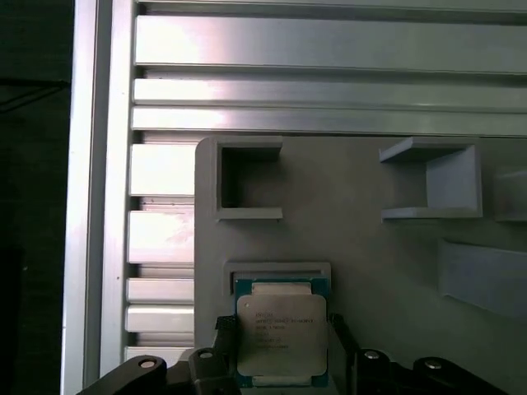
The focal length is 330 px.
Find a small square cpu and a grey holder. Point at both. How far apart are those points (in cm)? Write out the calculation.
Small square cpu: pixel (282, 313), depth ~ 15.2 cm
Grey holder: pixel (450, 160), depth ~ 16.6 cm
Difference in the image plane ~ 11.4 cm
Depth difference = 16.6 - 15.2 = 1.4 cm
Total distance = sqrt(difference in the image plane**2 + depth difference**2) = sqrt(11.4**2 + 1.4**2) = 11.5 cm
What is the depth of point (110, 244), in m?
0.192
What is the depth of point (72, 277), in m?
0.190
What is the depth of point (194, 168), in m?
0.195
